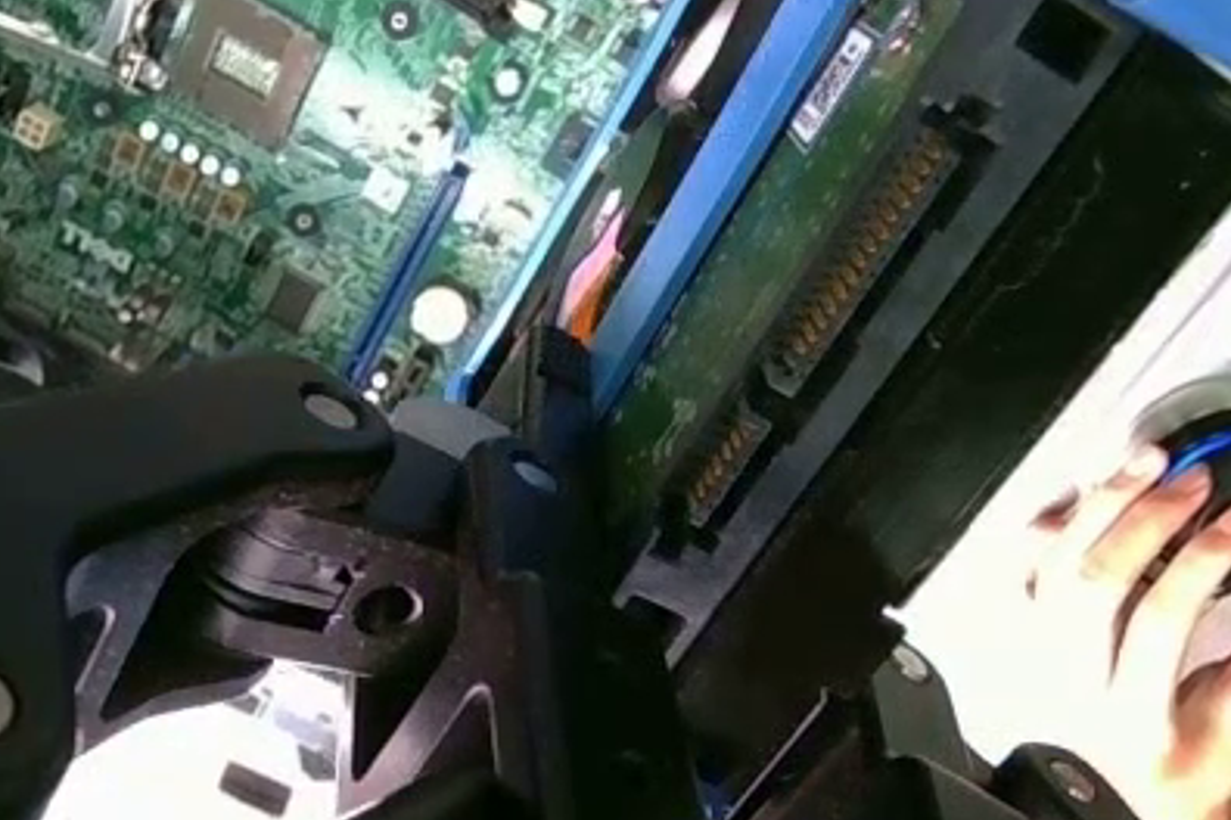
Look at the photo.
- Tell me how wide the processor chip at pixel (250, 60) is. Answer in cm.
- 4.0 centimeters
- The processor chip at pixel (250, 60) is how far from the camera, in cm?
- 39.6 centimeters
